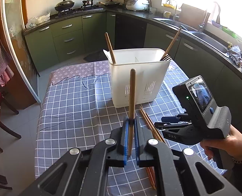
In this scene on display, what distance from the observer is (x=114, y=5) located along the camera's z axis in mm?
1430

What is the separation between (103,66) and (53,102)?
25.0 centimetres

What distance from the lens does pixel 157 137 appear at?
0.276m

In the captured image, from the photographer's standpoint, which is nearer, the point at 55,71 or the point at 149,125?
the point at 149,125

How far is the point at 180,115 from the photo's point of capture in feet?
0.832

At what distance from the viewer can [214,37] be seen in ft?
2.562

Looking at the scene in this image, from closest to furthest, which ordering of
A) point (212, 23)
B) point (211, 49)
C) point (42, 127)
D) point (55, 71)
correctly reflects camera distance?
point (42, 127) < point (55, 71) < point (211, 49) < point (212, 23)

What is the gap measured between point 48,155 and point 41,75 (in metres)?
1.764

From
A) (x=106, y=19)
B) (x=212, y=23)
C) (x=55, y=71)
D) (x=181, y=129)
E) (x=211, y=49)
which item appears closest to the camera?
(x=181, y=129)

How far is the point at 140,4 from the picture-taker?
1.162 m

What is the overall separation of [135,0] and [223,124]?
170.9 centimetres

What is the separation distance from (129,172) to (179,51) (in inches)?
36.22

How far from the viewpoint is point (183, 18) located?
0.954 meters

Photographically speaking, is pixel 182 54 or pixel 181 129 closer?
pixel 181 129

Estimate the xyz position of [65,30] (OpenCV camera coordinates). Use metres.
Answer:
(-0.808, -0.934, 1.267)

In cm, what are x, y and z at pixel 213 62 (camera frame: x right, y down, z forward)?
(64.0, -24.2, 57.5)

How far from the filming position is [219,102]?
0.640m

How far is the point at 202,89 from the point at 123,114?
0.219 metres

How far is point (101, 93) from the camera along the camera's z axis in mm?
372

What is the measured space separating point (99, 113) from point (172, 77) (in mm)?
323

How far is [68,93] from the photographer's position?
0.372 m

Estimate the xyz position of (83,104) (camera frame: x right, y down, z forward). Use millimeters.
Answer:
(-119, 21, 345)

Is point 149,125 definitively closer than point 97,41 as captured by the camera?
Yes
